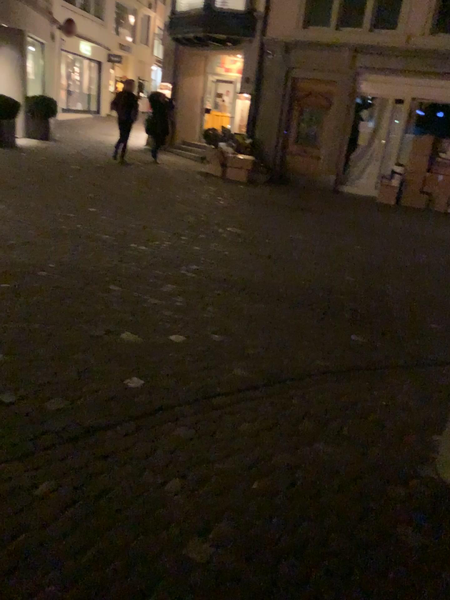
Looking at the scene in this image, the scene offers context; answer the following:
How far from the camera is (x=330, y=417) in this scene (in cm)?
258

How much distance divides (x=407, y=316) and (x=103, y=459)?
3082mm

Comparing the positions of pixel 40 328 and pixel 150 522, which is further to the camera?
pixel 40 328

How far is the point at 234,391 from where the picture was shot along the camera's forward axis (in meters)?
2.71

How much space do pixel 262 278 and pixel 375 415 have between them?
2.25m

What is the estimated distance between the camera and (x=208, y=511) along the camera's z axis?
1838 mm

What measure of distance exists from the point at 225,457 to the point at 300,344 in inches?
55.7

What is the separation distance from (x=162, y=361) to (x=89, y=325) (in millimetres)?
615

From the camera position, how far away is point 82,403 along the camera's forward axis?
2.41 meters

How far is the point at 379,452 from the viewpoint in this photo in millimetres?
2307

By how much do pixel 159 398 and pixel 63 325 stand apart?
983mm

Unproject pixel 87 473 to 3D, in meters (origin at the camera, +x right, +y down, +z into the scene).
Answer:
(-0.54, 0.71, 1.95)

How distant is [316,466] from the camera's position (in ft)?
7.09

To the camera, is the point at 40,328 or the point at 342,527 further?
the point at 40,328

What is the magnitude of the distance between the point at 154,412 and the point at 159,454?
322 mm

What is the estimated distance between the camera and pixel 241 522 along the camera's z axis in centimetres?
181

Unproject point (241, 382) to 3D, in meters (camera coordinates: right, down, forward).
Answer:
(0.10, 0.50, 2.82)

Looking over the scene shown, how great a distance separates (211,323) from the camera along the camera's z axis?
3527mm

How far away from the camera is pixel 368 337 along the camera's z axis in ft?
12.2

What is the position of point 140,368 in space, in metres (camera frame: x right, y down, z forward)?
(-0.47, 0.42, 2.80)
